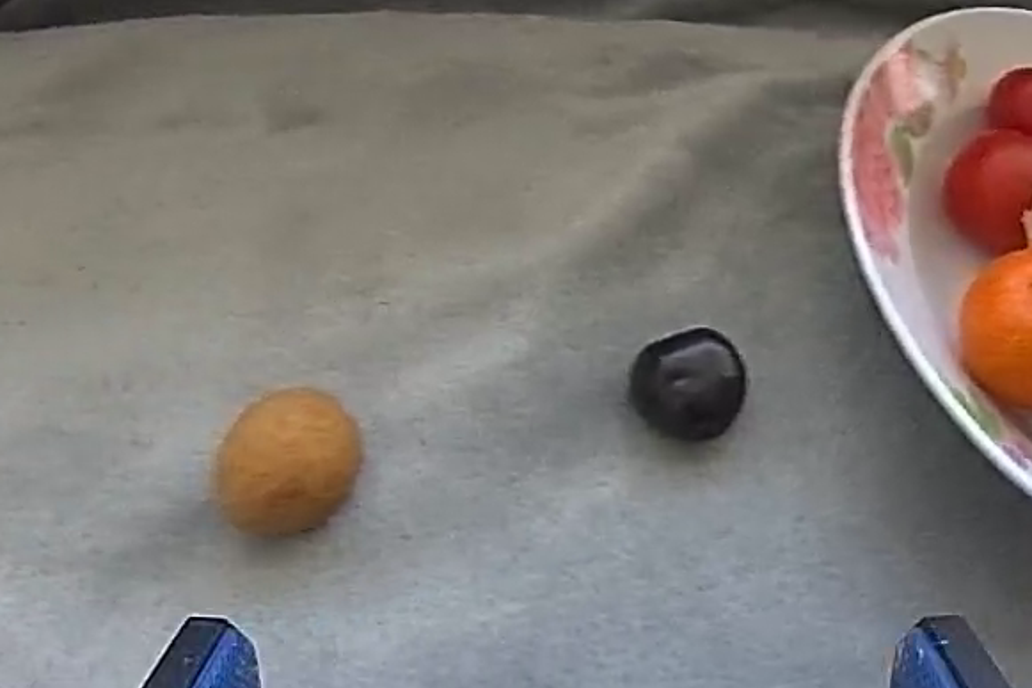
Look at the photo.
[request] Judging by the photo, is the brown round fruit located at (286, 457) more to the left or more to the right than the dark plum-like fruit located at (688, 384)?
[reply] Left
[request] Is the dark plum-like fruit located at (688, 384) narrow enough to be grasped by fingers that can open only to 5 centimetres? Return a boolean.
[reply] True
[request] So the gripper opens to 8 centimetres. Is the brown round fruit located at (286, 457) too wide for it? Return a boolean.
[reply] False
